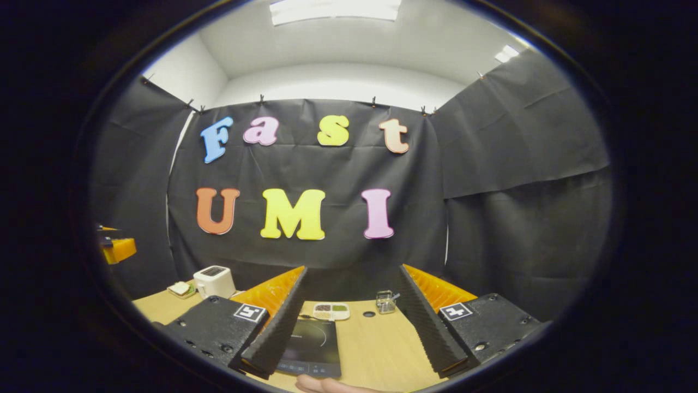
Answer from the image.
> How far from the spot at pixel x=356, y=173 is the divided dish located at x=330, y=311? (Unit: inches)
About 33.0 inches
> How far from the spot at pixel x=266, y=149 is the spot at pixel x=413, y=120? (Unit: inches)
About 42.0 inches
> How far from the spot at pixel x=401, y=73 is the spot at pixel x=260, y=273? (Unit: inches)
About 91.8 inches
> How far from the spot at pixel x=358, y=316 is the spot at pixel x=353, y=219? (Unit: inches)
About 22.7 inches
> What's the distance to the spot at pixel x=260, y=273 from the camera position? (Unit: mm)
About 835 millimetres
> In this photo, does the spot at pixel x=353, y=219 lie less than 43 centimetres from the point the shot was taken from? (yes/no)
No
